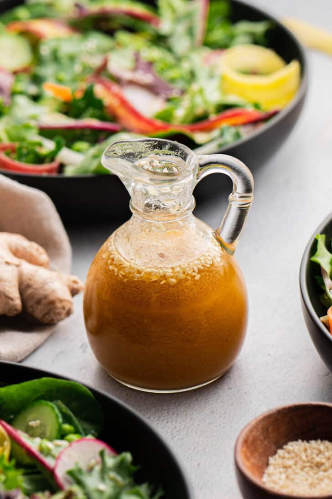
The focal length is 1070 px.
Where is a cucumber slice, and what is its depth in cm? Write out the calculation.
Position in the image: (40, 420)
Endpoints: (14, 418), (62, 422)
Size in the image = √((62 − 14)² + (422 − 418)²) = 48 px
Physical size ≈ 2.3 cm
Distance = focal length × physical size / size in the image = 1070 × 2.3 / 48 = 51.3 cm
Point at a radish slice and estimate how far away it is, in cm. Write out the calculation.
Position in the image: (78, 456)
Endpoints: (54, 475), (103, 441)
Size in the image = √((103 − 54)² + (475 − 441)²) = 60 px
Physical size ≈ 2.7 cm
Distance = focal length × physical size / size in the image = 1070 × 2.7 / 60 = 48.1 cm
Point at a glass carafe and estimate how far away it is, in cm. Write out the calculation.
Position in the image: (168, 272)
Endpoints: (162, 390), (175, 142)
Size in the image = √((175 − 162)² + (390 − 142)²) = 248 px
Physical size ≈ 12.8 cm
Distance = focal length × physical size / size in the image = 1070 × 12.8 / 248 = 55.2 cm
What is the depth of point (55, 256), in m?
0.678
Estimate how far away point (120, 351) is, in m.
0.561
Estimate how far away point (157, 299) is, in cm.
54.3
